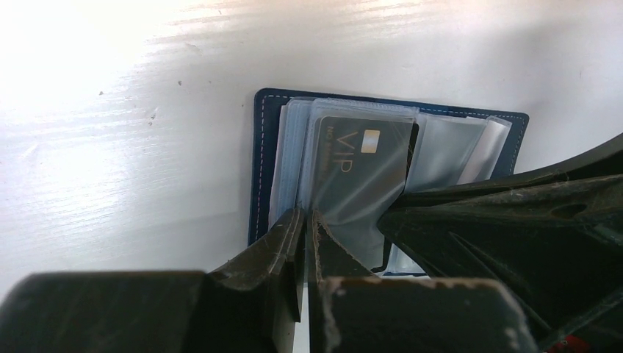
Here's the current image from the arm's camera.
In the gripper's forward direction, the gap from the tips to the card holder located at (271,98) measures 0.032 m.
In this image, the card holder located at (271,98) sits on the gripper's left.
